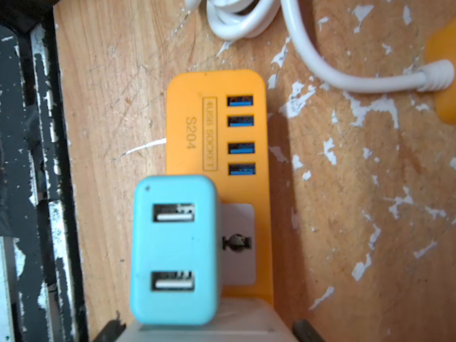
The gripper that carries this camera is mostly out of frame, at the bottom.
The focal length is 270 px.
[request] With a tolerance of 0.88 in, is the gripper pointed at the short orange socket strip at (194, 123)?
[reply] Nope
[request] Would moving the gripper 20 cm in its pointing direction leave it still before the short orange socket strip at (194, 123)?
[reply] Nope
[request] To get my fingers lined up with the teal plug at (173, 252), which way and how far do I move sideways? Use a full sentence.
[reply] The left-right offset of the teal plug at (173, 252) with respect to the end effector is 1.1 cm to the left.
